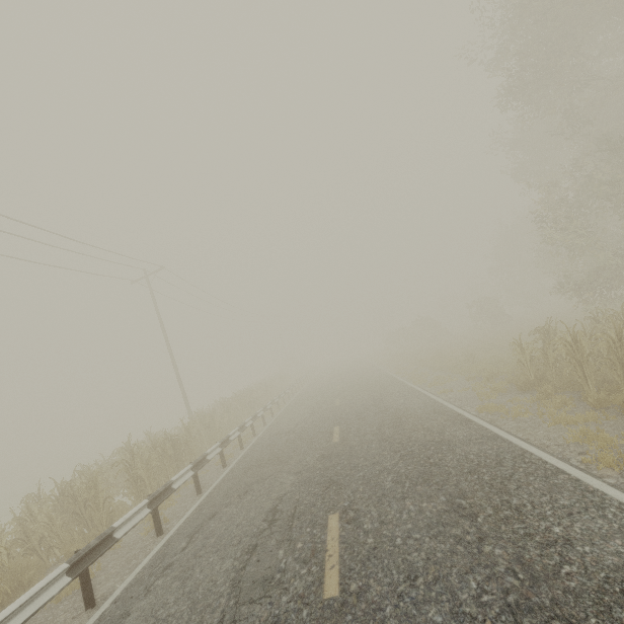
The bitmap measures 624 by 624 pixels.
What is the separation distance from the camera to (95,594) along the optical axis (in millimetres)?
5586

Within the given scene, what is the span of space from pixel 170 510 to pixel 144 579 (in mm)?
3732

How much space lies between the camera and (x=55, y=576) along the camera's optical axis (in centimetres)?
452

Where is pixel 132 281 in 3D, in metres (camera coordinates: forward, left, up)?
(24.25, 13.30, 2.22)

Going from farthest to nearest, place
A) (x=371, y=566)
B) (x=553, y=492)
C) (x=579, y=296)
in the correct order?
(x=579, y=296) → (x=553, y=492) → (x=371, y=566)

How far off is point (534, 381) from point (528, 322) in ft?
65.2

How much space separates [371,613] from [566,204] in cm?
1891

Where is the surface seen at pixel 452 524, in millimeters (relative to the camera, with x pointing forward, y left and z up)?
(4137, -1824, -2763)

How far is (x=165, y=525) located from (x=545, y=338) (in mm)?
12365

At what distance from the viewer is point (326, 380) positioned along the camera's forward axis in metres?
29.3

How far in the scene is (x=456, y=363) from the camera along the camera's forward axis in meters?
16.7

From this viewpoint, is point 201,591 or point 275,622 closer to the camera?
point 275,622

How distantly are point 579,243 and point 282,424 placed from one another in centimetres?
1519

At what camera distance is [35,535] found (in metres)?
8.01

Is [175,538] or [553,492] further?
[175,538]

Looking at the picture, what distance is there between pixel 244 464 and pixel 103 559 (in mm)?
4033

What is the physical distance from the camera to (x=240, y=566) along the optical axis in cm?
461

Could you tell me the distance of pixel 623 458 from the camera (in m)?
4.64

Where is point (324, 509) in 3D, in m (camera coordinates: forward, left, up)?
(5.51, -0.22, -3.40)

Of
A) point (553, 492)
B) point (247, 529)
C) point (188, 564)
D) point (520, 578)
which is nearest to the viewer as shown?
point (520, 578)

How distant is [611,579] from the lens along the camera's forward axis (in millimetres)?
2797

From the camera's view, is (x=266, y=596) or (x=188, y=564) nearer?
(x=266, y=596)
